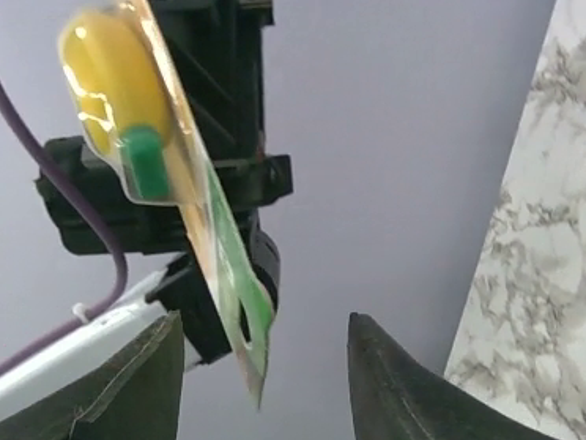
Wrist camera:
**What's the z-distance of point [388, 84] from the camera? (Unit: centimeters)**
Seen from the camera, point [388, 84] lies at a depth of 69.6 centimeters.

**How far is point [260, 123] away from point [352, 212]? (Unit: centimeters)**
Between point [260, 123] and point [352, 212], the distance is 44.3 centimeters.

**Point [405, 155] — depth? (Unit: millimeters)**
The camera sees point [405, 155] at a depth of 705 millimeters.

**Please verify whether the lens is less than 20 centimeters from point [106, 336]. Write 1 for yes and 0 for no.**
0

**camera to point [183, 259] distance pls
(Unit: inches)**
Point [183, 259] sits 14.8 inches from the camera.

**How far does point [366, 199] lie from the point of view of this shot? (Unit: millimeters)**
Seen from the camera, point [366, 199] lies at a depth of 709 millimeters.

